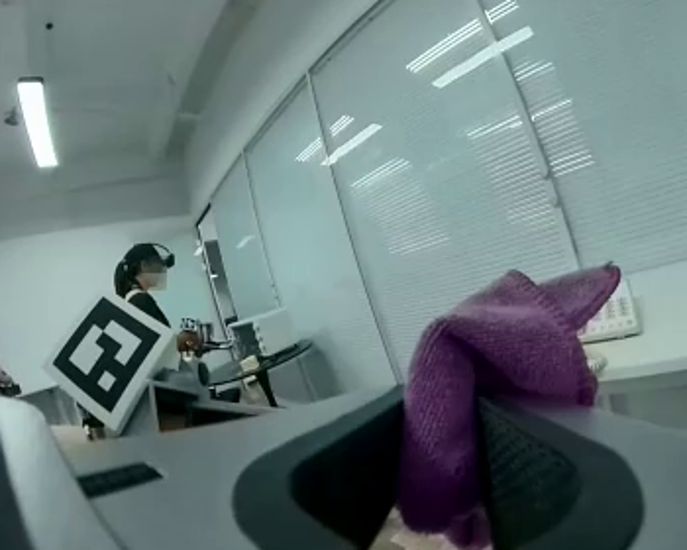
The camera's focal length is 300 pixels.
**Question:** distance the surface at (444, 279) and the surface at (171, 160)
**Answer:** Somewhere around 4.76 m.

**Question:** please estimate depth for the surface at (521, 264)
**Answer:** Roughly 0.99 m from the viewpoint.

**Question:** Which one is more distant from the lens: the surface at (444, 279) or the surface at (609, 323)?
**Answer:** The surface at (444, 279) sits farther back.

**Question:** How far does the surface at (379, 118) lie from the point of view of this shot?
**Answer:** Around 1.39 m.

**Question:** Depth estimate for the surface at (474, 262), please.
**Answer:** I'd say 1.16 m.

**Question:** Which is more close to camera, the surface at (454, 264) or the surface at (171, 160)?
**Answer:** The surface at (454, 264).

